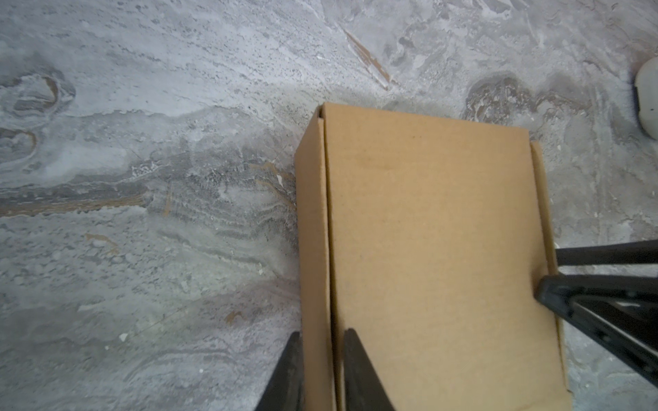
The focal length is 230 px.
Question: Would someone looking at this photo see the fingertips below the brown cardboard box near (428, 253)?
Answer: yes

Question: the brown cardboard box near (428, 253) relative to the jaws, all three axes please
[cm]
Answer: right: 5 centimetres, up: 2 centimetres, forward: 3 centimetres

